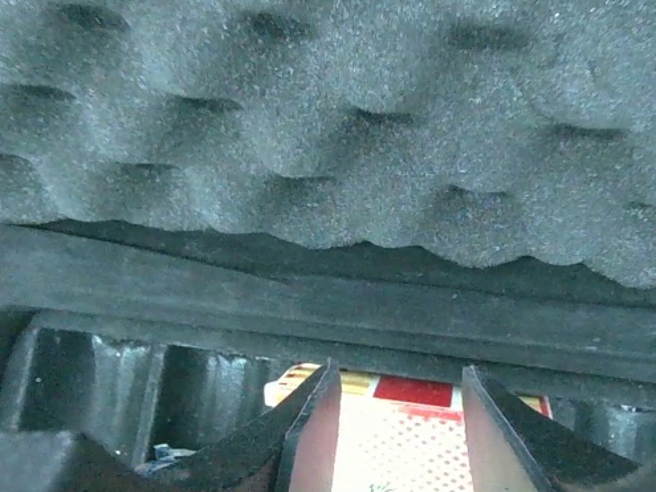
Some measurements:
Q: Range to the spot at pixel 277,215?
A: About 184 mm
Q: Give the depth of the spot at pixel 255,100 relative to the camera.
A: About 156 mm
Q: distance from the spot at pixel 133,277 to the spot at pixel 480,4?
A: About 132 mm
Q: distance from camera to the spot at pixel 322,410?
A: About 111 mm
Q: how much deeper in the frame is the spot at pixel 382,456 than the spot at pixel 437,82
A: About 55 mm
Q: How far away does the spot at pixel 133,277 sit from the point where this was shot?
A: About 190 mm
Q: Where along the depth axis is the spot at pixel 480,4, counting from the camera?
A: About 118 mm
